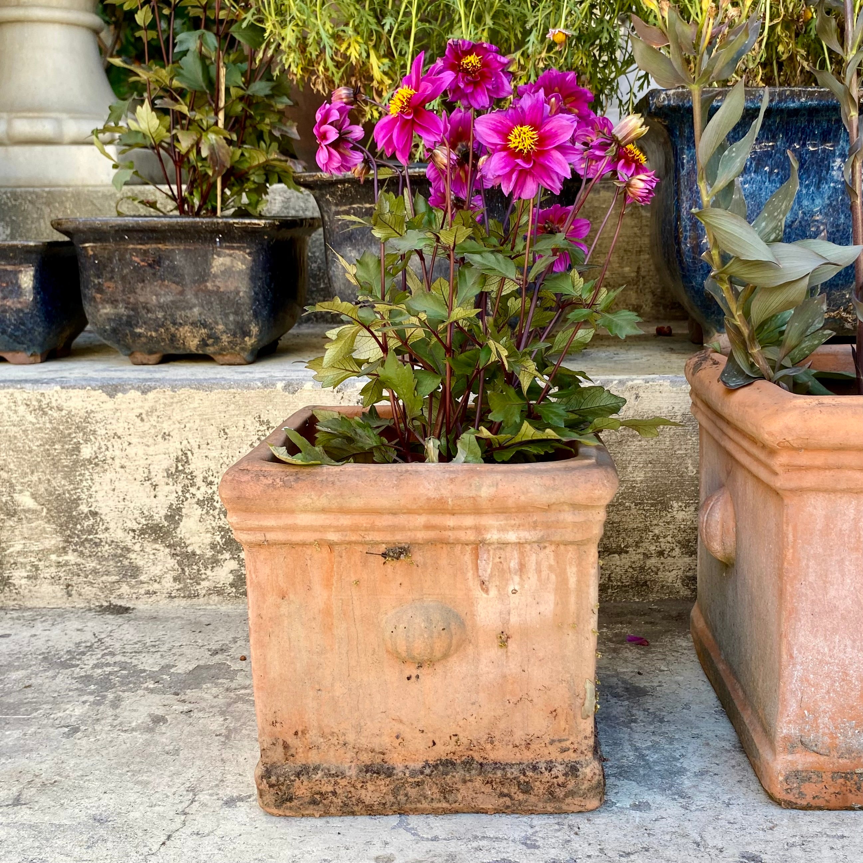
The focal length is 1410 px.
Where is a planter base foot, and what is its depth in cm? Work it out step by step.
Position in the image: (433, 787)
Edge pixels: (260, 789), (604, 784)
Span in the image = sqrt((604 - 260)^2 + (789 - 784)^2) = 344 px
Physical span: about 32.5 cm
Depth = focal length * physical span / span in the image = 1410 * 32.5 / 344 = 133.2 cm
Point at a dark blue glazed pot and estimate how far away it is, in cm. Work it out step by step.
Position in the image: (758, 180)
Edge pixels: (652, 218), (846, 156)
Span in the image = sqrt((846 - 652)^2 + (218 - 156)^2) = 204 px
Physical span: about 24.9 cm
Depth = focal length * physical span / span in the image = 1410 * 24.9 / 204 = 172.1 cm
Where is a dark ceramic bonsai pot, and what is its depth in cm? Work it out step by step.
Position in the image: (191, 283)
Edge pixels: (82, 280), (304, 285)
Span in the image = sqrt((304 - 82)^2 + (285 - 280)^2) = 222 px
Physical span: about 30.1 cm
Depth = focal length * physical span / span in the image = 1410 * 30.1 / 222 = 191.2 cm
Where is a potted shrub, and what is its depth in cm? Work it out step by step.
Position in the image: (448, 483)
Edge pixels: (391, 809), (520, 95)
Span in the image = sqrt((520 - 391)^2 + (809 - 95)^2) = 726 px
Physical span: about 68.1 cm
Depth = focal length * physical span / span in the image = 1410 * 68.1 / 726 = 132.3 cm
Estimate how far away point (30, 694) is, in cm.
158.4
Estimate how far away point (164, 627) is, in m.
1.774
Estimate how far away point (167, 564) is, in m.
1.838
